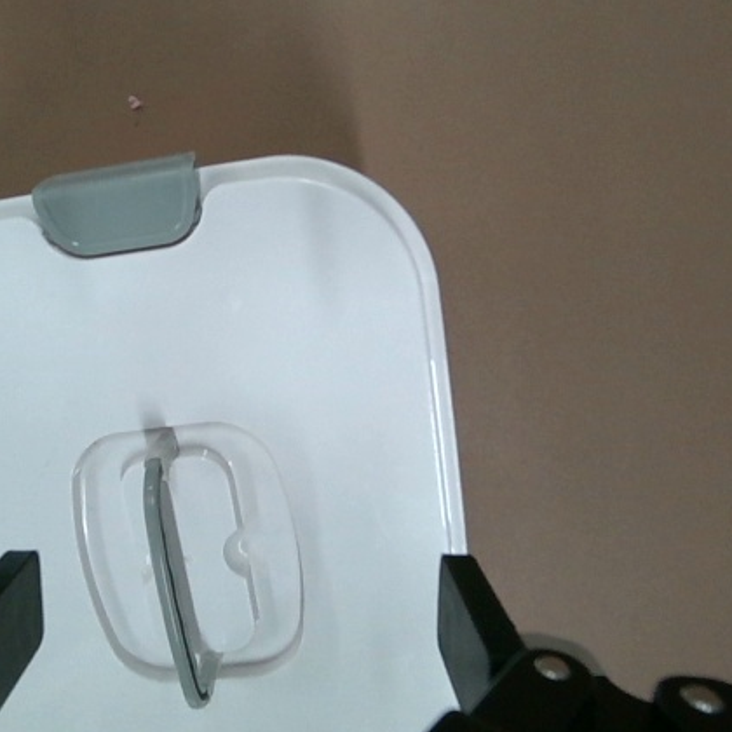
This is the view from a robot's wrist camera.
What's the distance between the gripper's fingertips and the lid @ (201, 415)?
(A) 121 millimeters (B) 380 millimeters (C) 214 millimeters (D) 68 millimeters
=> A
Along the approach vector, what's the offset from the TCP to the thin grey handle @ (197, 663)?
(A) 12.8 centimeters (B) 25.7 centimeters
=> A
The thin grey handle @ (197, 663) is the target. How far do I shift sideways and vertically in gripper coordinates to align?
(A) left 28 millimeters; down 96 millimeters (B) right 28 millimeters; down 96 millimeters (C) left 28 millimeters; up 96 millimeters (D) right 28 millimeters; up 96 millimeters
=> A
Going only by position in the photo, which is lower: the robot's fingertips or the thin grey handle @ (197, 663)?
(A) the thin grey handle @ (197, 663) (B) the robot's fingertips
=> A
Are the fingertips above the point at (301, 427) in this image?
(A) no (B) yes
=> A
